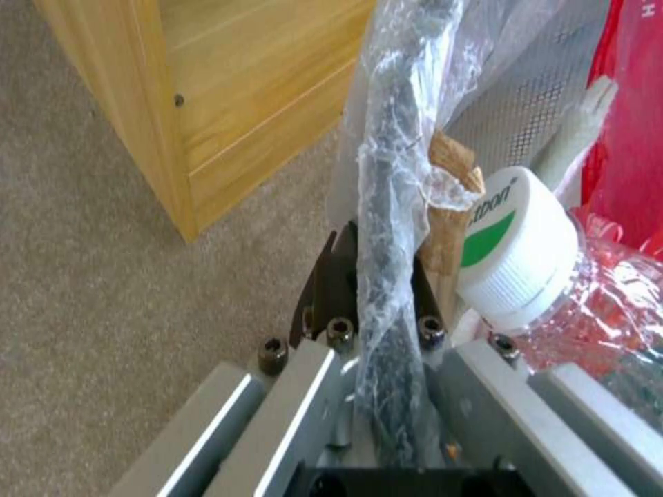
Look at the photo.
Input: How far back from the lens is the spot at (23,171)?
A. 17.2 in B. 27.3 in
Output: A
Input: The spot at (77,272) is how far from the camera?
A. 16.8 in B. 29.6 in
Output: A
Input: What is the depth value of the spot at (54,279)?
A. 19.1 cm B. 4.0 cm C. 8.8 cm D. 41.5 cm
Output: D
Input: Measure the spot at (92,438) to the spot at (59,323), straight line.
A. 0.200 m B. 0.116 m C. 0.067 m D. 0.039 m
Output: B
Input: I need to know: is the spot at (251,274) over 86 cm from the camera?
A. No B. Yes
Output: A
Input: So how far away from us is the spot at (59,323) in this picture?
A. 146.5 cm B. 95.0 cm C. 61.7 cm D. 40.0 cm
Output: D
